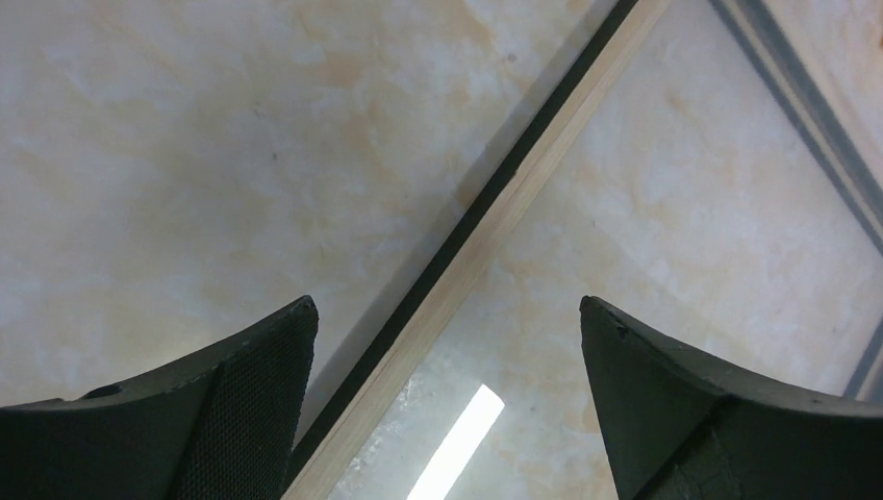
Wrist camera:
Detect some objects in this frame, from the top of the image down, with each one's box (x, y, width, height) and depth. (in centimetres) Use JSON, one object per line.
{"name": "long wooden strip", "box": [283, 0, 388, 500], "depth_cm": 17.6}
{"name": "long wooden strip", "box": [711, 0, 172, 399], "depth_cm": 24.8}

